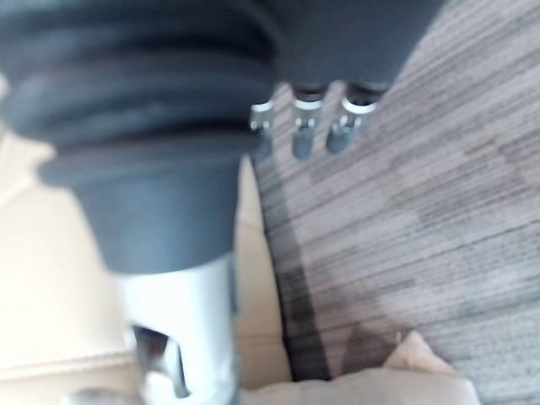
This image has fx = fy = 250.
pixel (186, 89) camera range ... 4.6 cm
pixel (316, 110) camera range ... 14.3 cm
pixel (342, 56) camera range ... 6.8 cm
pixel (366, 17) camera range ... 5.7 cm
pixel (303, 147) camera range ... 19.4 cm
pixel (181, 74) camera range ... 4.5 cm
